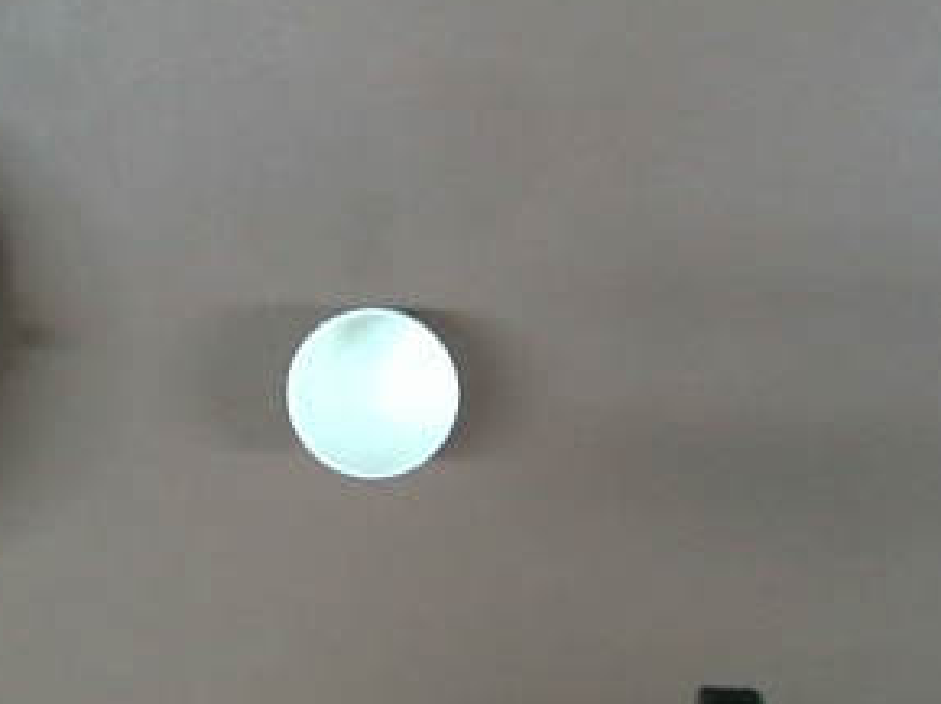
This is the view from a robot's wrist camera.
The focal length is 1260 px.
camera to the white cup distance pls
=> Estimated at 57.0 centimetres.
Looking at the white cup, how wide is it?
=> Around 7.7 centimetres across.
